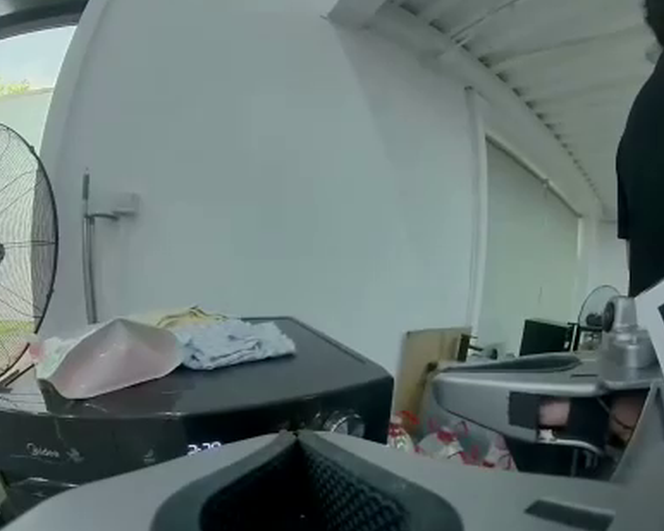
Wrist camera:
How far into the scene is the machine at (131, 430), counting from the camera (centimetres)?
It's 18.6 cm away.
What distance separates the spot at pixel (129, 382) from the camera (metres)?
Maybe 0.246 m.
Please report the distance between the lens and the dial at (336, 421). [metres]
About 0.297 m from the camera.
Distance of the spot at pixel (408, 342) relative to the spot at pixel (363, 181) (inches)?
Roughly 35.4 in in a straight line.
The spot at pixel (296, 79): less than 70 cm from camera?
no
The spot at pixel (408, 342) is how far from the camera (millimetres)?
About 1431 mm.
